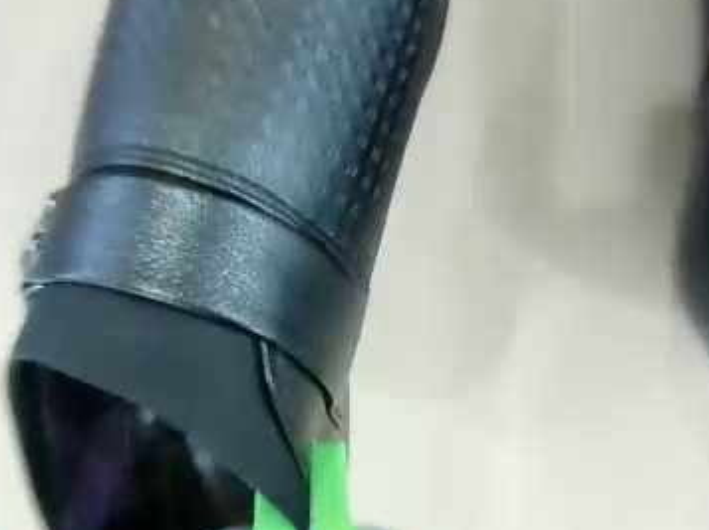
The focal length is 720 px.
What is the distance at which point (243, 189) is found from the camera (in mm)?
117

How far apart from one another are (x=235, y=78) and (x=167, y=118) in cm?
1.4

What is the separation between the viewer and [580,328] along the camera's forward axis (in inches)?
12.04

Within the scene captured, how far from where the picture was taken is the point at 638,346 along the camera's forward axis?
30.2 centimetres

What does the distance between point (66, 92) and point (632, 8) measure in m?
0.26

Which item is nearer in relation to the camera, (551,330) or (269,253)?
(269,253)

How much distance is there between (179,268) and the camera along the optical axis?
4.40 inches

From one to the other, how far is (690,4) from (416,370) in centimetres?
20.0

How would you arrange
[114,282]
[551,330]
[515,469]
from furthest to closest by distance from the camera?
[515,469] → [551,330] → [114,282]

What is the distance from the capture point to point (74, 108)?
1.076ft

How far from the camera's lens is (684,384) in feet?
0.99

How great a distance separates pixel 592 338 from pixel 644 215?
59 millimetres

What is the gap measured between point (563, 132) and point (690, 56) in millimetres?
62

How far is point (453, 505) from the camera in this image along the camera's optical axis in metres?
0.35

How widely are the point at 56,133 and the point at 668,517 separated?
1.184 ft

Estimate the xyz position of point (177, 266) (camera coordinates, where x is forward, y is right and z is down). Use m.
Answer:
(0.112, -0.028, 0.000)

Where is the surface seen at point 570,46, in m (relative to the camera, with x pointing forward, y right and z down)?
(0.271, 0.087, -0.087)

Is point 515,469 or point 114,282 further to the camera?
point 515,469

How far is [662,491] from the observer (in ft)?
1.05

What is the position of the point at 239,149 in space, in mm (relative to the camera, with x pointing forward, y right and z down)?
(118, -19, -19)

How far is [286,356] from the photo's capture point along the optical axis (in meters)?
0.12

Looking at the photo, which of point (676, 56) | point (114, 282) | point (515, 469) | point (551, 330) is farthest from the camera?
point (515, 469)

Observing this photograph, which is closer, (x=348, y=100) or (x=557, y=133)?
(x=348, y=100)
